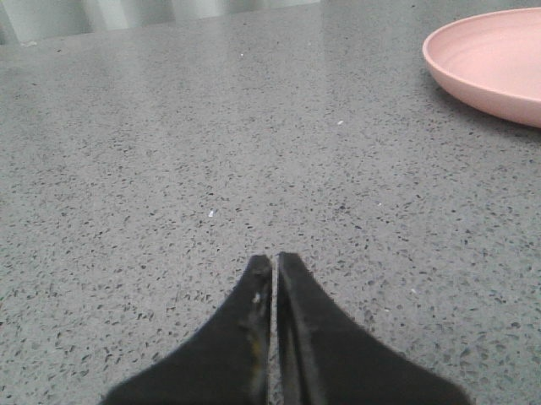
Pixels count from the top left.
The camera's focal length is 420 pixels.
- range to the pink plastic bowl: 33.1 centimetres
